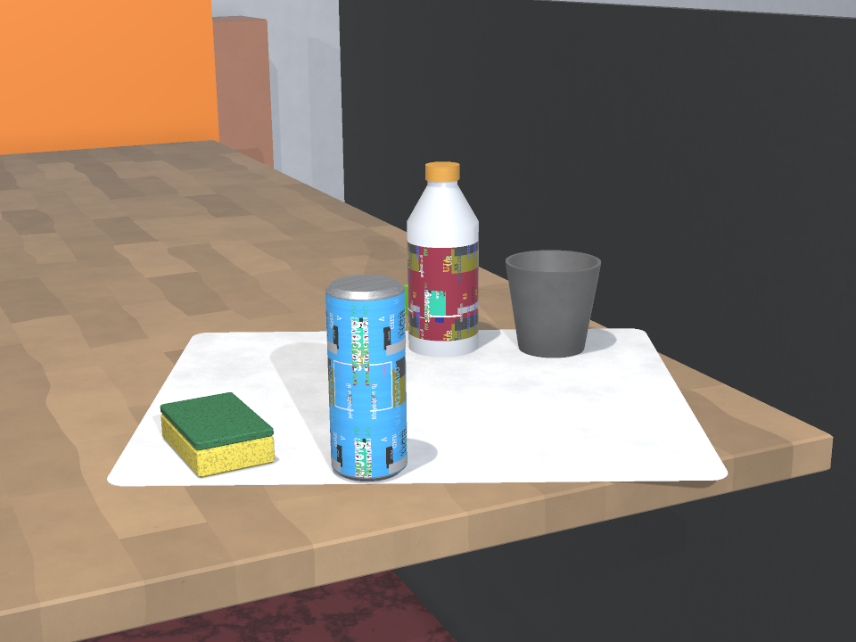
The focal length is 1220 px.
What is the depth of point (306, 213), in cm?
170.5
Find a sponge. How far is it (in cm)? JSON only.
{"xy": [217, 434], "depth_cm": 84.7}
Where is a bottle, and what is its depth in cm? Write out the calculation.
Pixel: (442, 267)
Edge pixels: (442, 161), (442, 357)
Size in pixels = 357 − 161 = 196 px
True size ≈ 17.2 cm
Depth = focal length × true size / size in pixels = 1220 × 17.2 / 196 = 107.1 cm
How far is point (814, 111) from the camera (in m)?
1.273
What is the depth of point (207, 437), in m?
0.843
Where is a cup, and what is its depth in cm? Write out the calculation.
Pixel: (552, 300)
Edge pixels: (512, 304), (592, 304)
Size in pixels = 592 − 512 = 80 px
True size ≈ 7.0 cm
Depth = focal length × true size / size in pixels = 1220 × 7.0 / 80 = 106.8 cm
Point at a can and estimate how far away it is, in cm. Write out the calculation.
Pixel: (366, 376)
Edge pixels: (364, 274), (370, 480)
Size in pixels = √((370 − 364)² + (480 − 274)²) = 206 px
True size ≈ 13.9 cm
Depth = focal length × true size / size in pixels = 1220 × 13.9 / 206 = 82.3 cm
